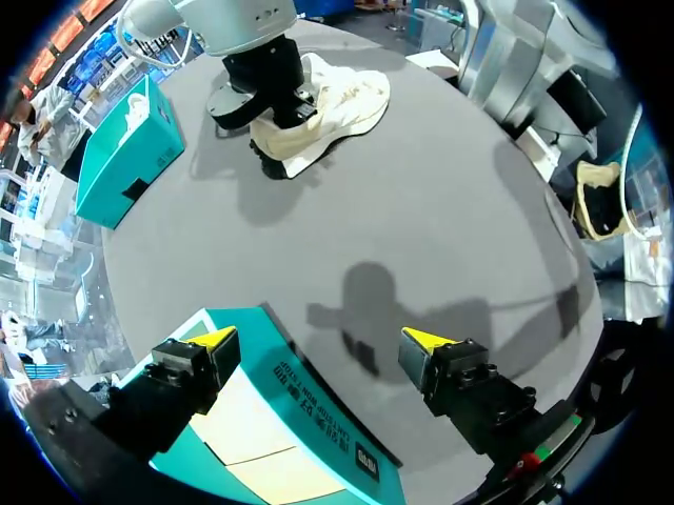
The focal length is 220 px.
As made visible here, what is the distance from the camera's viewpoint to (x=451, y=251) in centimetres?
30.0

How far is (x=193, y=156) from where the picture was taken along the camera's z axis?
38.6 centimetres

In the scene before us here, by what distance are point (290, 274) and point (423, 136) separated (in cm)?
33.7

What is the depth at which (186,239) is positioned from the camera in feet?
1.129

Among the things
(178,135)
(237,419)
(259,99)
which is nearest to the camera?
(259,99)

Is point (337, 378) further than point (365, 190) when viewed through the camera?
No

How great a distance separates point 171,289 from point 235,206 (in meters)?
0.196

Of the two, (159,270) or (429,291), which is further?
(159,270)

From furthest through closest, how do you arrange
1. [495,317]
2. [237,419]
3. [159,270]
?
[159,270]
[495,317]
[237,419]

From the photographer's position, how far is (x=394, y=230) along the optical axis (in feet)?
1.033

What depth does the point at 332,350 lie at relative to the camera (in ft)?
0.946

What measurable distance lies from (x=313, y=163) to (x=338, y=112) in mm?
97

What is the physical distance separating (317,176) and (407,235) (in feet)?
0.549

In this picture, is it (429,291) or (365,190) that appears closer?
(429,291)

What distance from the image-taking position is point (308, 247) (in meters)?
0.321

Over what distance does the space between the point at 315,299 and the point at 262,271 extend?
3.48 inches

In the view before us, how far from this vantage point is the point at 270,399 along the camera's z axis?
0.525ft

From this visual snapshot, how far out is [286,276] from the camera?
1.035 feet

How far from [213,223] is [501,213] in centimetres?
50.5

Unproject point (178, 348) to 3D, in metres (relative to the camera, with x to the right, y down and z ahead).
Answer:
(-0.057, 0.036, 0.063)

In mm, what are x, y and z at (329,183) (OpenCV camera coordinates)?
(-2, -108, 339)

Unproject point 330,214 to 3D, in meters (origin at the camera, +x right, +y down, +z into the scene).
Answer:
(0.000, -0.057, 0.329)

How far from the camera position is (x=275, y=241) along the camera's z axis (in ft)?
1.075
